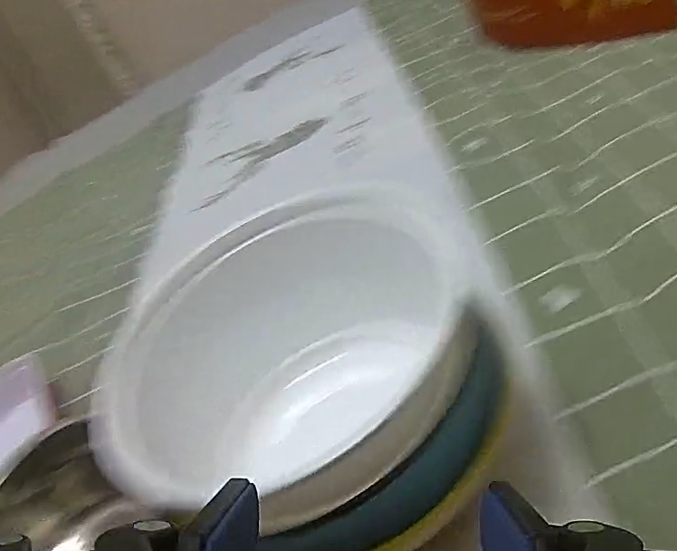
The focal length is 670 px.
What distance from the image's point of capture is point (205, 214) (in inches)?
26.94

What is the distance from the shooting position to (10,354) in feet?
2.19

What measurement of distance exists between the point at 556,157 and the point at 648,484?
0.895ft

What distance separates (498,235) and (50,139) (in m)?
2.36

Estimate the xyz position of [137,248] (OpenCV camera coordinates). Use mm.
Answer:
(-216, -31, 706)

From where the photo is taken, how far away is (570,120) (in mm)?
474

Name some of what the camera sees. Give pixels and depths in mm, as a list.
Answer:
- white bowl [295, 359]: 298 mm
- yellow dish [449, 449]: 210 mm

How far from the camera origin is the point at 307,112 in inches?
30.59

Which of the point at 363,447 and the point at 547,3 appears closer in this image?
the point at 363,447

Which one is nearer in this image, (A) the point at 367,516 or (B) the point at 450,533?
(A) the point at 367,516

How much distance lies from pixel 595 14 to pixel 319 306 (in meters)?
0.44

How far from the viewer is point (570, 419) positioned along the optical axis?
271 mm

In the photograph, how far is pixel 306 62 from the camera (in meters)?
0.97

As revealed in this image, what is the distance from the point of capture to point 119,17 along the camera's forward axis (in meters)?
2.23

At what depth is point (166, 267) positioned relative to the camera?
62.5 cm

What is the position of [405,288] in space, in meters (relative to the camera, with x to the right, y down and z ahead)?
(0.027, 0.005, 0.274)

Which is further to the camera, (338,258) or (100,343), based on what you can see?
(100,343)

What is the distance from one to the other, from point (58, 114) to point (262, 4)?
86.1cm
